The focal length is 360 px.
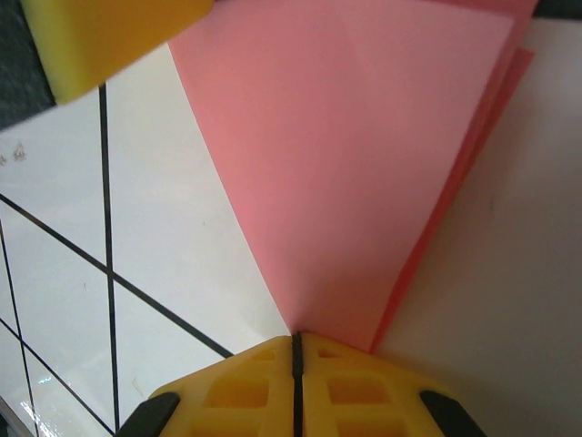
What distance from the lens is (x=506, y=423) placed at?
7.1 centimetres

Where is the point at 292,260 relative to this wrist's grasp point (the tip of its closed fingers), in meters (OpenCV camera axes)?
(-0.002, -0.025, -0.005)

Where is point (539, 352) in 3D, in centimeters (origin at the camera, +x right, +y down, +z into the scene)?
(4.5, 2.3, 6.4)

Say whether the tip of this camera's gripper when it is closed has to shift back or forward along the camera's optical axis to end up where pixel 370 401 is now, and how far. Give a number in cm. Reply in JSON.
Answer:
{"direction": "back", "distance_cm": 2.1}

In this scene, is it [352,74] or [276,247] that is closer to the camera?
[352,74]

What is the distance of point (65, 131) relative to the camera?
130mm

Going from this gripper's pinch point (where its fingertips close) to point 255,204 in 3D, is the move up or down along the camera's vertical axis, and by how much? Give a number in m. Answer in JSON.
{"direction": "up", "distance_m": 0.039}

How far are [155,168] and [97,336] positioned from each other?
9.8 cm

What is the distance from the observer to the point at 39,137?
142 millimetres

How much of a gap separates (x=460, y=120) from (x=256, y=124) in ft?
0.142

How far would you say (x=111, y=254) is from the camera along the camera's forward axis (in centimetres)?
13.5

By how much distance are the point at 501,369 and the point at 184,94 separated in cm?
9.5

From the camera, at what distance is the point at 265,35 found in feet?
0.243

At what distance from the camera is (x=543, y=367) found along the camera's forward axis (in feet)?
0.211

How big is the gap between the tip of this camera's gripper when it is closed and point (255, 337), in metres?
0.016

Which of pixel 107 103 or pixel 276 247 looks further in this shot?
pixel 107 103

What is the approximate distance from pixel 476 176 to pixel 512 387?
0.136 feet

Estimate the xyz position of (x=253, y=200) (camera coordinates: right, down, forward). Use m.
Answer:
(-0.009, -0.005, 0.090)

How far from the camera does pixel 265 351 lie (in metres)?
0.081

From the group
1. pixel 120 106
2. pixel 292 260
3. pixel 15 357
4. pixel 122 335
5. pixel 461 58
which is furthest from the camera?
pixel 15 357

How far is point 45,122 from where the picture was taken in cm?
13.6

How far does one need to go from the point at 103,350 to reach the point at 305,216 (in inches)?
5.25

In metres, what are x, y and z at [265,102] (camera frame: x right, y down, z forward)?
(-0.006, -0.027, 0.080)

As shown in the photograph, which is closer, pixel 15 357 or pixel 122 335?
pixel 122 335

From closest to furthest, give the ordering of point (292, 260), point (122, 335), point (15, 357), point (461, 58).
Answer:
point (461, 58) → point (292, 260) → point (122, 335) → point (15, 357)

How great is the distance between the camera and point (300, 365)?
7.4 cm

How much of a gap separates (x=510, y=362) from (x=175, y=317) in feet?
0.323
